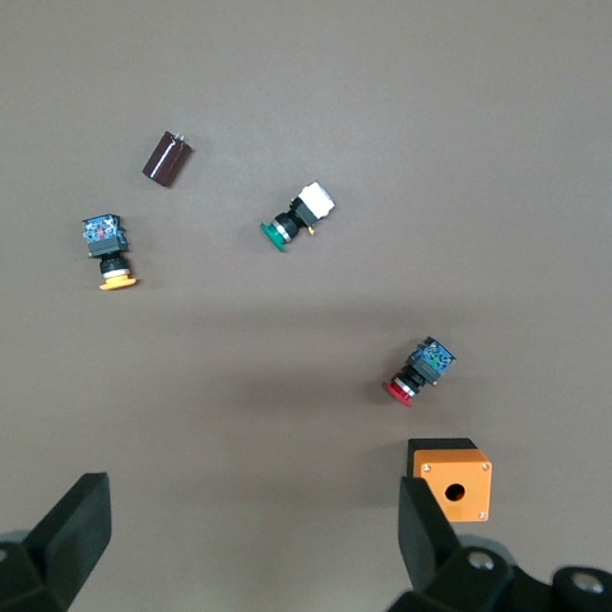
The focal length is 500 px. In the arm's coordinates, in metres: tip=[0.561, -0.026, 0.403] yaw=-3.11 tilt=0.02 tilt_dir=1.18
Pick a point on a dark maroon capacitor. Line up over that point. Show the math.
Dark maroon capacitor: pixel (165, 165)
Spot straight below the gripper: (281, 312)
Error right in the picture ~ -0.120 m
Error up in the picture ~ 0.162 m
Picture right, in the arm's axes = (cos(yaw), sin(yaw)) = (cos(-3.11), sin(-3.11)) = (-1.000, -0.032)
Picture up, in the arm's axes = (-sin(yaw), cos(yaw)) = (0.032, -1.000)
Move = error right * picture right + error up * picture up = -0.120 * (-1.000, -0.032) + 0.162 * (0.032, -1.000) = (0.125, -0.158) m
Goal = tip + move = (0.561, -0.026) + (0.125, -0.158) = (0.686, -0.184) m
Length of the move = sqrt(0.125**2 + (-0.158)**2) = 0.201 m
Lined up already (within 0.02 m)? 0.201 >= 0.02, so no
